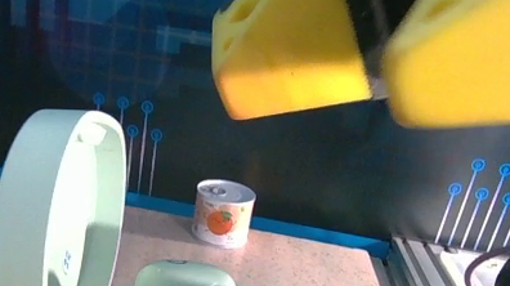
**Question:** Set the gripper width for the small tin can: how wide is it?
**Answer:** Around 2.7 inches

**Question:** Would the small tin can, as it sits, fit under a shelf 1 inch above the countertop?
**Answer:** Nope

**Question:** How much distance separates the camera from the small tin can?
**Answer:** Around 24.0 inches

